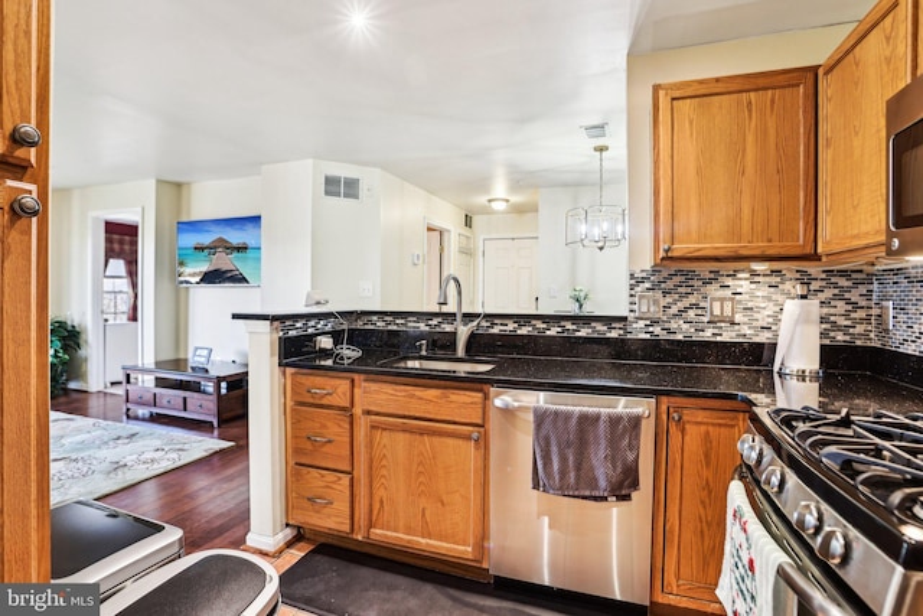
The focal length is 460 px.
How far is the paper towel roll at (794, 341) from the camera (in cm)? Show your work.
Opposite edges: (800, 298), (795, 374)
Actual span ≈ 30.6 cm
Span in pixels = √((800 − 795)² + (374 − 298)²) = 76 px
Depth = focal length × actual span ÷ span in pixels = 460 × 30.6 ÷ 76 = 185.2 cm
